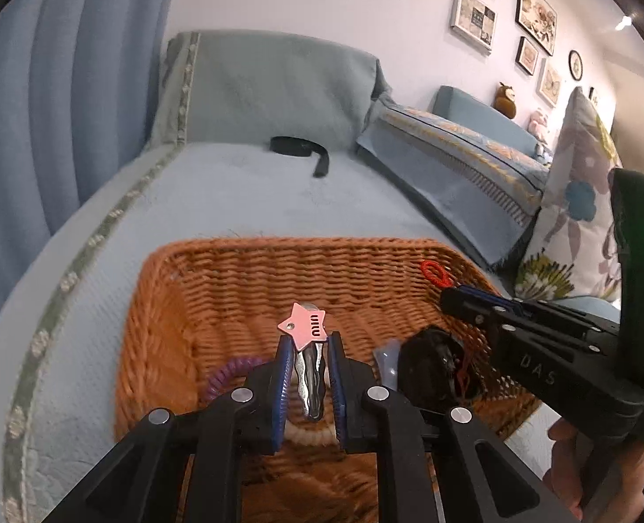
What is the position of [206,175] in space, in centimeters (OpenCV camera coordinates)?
(-23.7, -18.0, 50.6)

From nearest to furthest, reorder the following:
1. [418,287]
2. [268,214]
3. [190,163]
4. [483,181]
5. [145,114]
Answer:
[418,287] < [268,214] < [483,181] < [190,163] < [145,114]

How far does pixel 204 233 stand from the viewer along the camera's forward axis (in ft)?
1.035

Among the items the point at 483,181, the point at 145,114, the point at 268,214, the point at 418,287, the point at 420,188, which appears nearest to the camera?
the point at 418,287

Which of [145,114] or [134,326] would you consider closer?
[134,326]

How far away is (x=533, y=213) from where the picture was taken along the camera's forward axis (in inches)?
14.36

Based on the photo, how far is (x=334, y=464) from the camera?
124 mm

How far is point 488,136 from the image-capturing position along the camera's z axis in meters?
1.124

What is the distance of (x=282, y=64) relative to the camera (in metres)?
0.758

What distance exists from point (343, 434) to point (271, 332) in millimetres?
144

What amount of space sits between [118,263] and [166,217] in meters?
0.118

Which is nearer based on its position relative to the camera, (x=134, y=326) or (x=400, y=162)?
(x=134, y=326)

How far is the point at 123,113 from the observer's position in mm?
551

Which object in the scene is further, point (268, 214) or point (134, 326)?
point (268, 214)

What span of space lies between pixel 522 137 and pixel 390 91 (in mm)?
925

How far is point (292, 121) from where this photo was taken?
85.1 centimetres

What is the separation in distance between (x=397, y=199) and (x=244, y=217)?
378 mm

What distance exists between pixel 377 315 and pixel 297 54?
951mm

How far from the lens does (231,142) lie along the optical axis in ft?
2.687

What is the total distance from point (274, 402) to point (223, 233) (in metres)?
0.284

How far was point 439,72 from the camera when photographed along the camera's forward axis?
1.014 meters

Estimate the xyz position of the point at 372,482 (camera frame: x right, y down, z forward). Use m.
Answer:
(0.028, 0.114, 0.105)

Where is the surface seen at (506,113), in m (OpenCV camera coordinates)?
(1.069, -0.869, 1.120)
